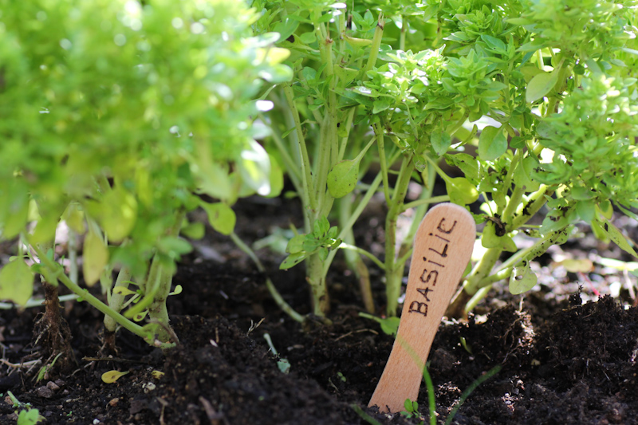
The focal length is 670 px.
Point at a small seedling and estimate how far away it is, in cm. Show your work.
Location: (280, 360)
Opposite edges: (264, 333), (287, 372)
Size in the image = sqrt((287 - 264)^2 + (372 - 333)^2) = 45 px
Real size: about 1.5 cm
Depth = focal length * real size / size in the image = 670 * 1.5 / 45 = 22.3 cm
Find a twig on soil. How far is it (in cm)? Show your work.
Location: (114, 360)
Opposite edges: (82, 358), (150, 364)
Size in the image = sqrt((150 - 82)^2 + (364 - 358)^2) = 68 px
Real size: about 2.2 cm
Depth = focal length * real size / size in the image = 670 * 2.2 / 68 = 21.7 cm
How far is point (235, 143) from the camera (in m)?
0.153
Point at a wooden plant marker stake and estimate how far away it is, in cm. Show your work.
Location: (425, 301)
Opposite edges: (390, 412), (457, 205)
Size in the image = sqrt((457 - 390)^2 + (412 - 205)^2) = 218 px
Real size: about 6.5 cm
Depth = focal length * real size / size in the image = 670 * 6.5 / 218 = 20.0 cm
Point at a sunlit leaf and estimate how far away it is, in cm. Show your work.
Location: (343, 178)
Opposite edges: (332, 196), (352, 160)
Size in the image = sqrt((352 - 332)^2 + (196 - 160)^2) = 41 px
Real size: about 1.3 cm
Depth = focal length * real size / size in the image = 670 * 1.3 / 41 = 21.2 cm
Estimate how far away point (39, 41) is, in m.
0.150
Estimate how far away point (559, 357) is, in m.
0.216
